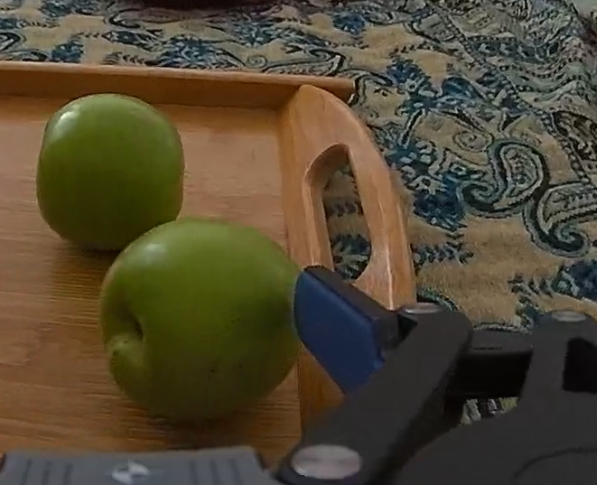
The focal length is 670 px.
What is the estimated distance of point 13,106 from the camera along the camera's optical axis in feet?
1.072

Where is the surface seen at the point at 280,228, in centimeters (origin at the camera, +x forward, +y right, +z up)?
(27.5, -0.7, 0.6)

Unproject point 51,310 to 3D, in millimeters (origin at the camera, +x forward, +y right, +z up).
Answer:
(221, -83, -25)

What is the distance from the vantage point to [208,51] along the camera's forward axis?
1.434 ft

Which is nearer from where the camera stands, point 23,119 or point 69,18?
point 23,119

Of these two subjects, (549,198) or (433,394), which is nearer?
(433,394)

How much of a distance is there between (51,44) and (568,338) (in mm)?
414

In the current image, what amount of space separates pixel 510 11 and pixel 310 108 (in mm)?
343

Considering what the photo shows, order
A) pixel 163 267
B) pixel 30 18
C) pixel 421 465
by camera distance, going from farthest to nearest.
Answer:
pixel 30 18
pixel 163 267
pixel 421 465

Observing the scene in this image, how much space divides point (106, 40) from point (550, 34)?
1.164 feet

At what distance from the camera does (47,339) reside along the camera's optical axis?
21.0cm

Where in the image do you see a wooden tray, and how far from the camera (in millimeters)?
[6, 79], 332 millimeters

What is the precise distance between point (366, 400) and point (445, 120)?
30.7cm

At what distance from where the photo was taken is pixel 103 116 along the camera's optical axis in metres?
0.222

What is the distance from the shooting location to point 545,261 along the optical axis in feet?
0.911

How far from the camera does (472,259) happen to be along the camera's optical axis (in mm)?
276

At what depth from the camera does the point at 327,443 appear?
0.069m

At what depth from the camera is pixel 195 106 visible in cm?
34.8
